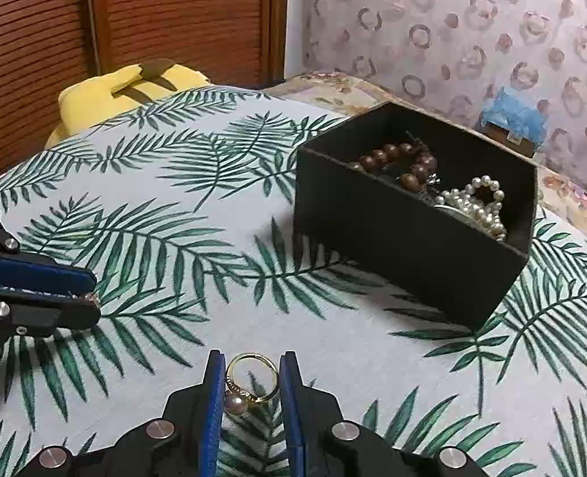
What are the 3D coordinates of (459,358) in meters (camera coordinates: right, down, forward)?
(0.085, 0.057, 0.155)

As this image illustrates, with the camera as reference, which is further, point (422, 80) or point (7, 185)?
point (422, 80)

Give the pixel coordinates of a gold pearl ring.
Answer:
(248, 383)

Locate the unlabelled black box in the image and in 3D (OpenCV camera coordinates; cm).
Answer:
(402, 239), at (5.4, 0.0, 16.9)

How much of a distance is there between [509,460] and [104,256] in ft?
0.803

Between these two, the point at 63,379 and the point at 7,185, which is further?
the point at 7,185

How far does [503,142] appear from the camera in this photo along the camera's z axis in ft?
5.023

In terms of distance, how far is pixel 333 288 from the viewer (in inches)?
7.27

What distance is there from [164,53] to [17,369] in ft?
3.310

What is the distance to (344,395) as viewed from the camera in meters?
0.139

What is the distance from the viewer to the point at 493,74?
1.573 metres

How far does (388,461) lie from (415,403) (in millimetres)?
82

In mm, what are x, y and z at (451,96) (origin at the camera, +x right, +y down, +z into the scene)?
(929, -835, 1780)

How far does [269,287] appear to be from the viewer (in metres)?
0.182

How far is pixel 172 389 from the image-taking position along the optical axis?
0.133 metres

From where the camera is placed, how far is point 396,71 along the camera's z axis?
188.9cm

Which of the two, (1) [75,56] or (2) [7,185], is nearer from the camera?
(2) [7,185]

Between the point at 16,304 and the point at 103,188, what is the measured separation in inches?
5.92

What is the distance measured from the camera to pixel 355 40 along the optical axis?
75.26 inches
